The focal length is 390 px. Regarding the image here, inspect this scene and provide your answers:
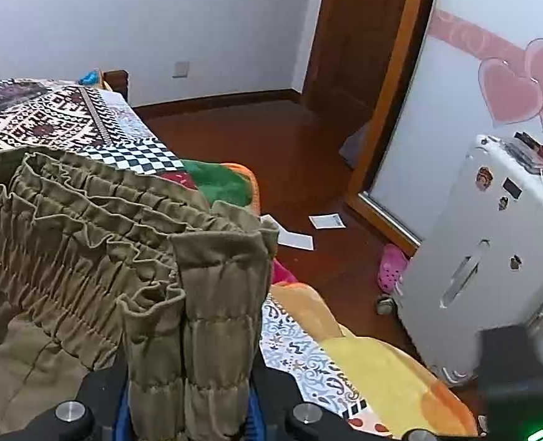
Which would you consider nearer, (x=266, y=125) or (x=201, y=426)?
(x=201, y=426)

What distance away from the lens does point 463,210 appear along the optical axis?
33.53 inches

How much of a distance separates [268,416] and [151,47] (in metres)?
1.85

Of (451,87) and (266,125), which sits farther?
(266,125)

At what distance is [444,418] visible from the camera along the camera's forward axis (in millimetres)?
302

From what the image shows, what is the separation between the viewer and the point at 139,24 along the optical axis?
1.50 metres

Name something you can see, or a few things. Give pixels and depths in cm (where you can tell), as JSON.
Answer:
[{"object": "white suitcase", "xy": [495, 260], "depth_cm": 76.6}, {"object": "sliding door", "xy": [532, 48]}]

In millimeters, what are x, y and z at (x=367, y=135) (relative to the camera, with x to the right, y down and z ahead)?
(360, -312, 1363)

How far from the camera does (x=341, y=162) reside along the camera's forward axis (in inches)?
73.92

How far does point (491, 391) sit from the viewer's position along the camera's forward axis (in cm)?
10.5

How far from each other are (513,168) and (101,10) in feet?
5.16

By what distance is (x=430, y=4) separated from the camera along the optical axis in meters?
1.04

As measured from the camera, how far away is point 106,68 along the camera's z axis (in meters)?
1.53

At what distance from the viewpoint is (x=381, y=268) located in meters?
1.28

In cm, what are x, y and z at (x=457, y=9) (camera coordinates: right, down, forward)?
(62.8, -66.1, 98.5)

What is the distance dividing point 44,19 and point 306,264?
1.38m

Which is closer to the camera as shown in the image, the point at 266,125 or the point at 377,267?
the point at 377,267

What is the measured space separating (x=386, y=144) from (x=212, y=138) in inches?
32.62
